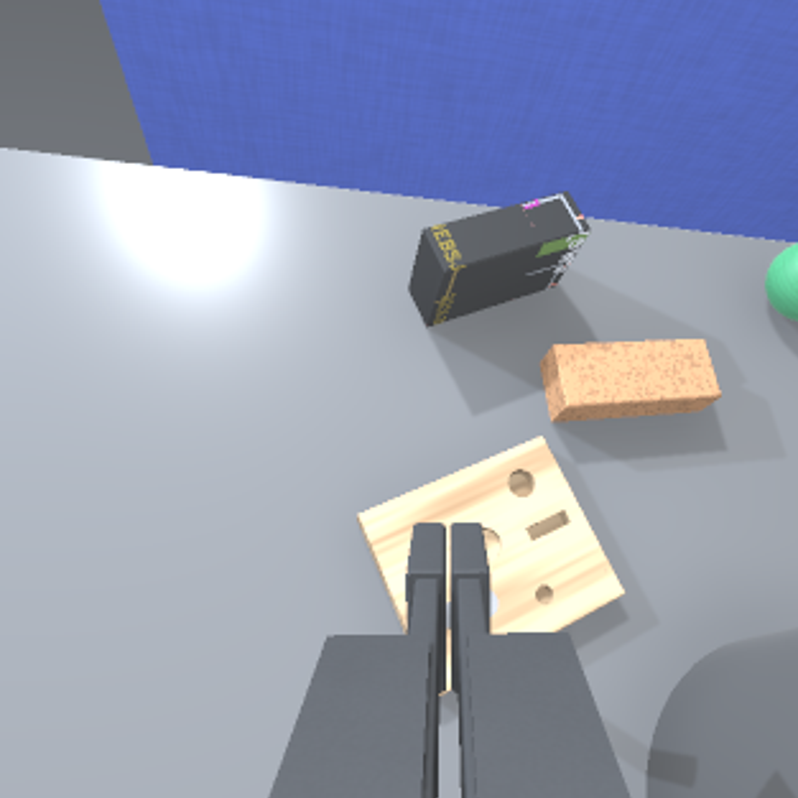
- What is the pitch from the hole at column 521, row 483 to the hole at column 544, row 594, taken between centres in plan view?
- 4.3 centimetres.
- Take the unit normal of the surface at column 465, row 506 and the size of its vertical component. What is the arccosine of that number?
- 0 deg.
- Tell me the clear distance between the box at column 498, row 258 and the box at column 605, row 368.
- 3.4 centimetres.
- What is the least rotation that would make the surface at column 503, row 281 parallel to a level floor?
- 90 deg.
